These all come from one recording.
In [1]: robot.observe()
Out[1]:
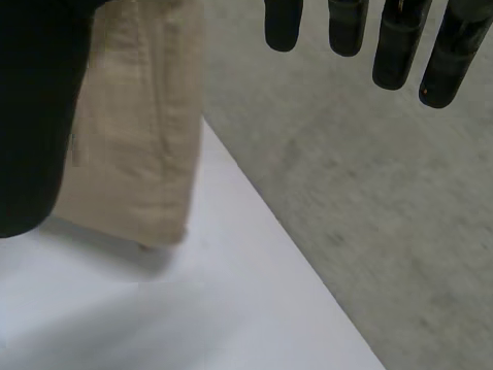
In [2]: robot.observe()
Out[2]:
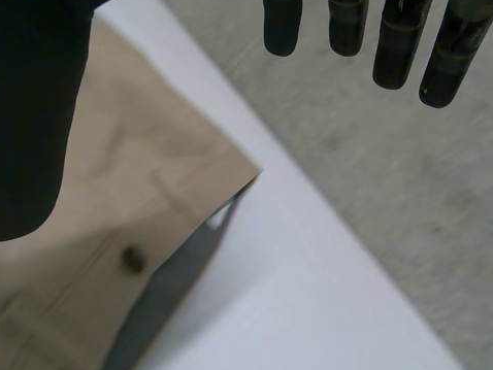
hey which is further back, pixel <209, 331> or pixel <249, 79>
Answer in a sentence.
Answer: Pixel <249, 79> is deeper.
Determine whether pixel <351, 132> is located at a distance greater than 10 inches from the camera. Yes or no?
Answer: yes
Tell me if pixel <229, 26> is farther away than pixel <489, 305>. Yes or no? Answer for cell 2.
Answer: yes
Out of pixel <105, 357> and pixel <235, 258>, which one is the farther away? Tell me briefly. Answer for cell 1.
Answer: Pixel <235, 258>, I'd say.
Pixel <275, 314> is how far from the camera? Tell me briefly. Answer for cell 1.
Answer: 22.4 inches or so.
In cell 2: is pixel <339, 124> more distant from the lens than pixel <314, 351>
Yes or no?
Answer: yes
